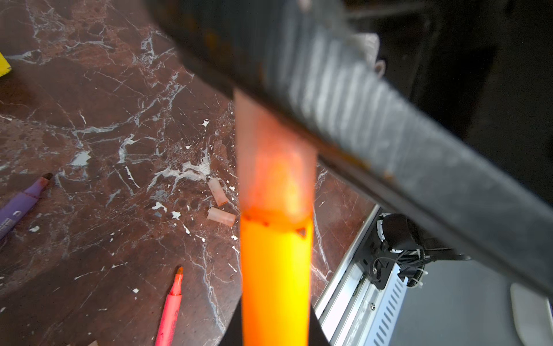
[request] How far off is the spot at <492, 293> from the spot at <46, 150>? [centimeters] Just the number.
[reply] 87.0
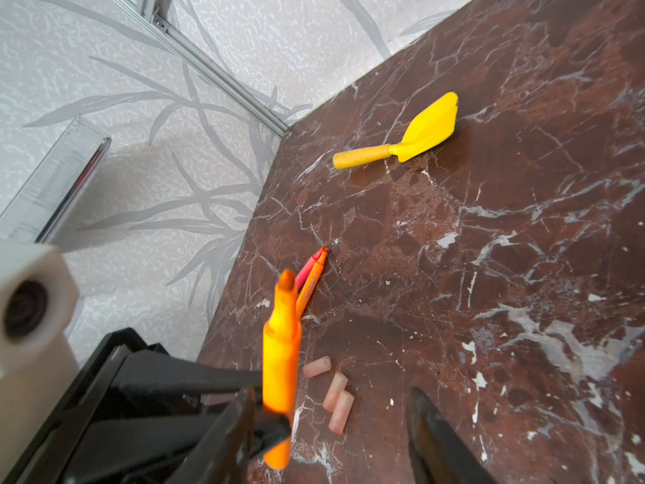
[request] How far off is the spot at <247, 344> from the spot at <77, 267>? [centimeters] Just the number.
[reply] 38.9
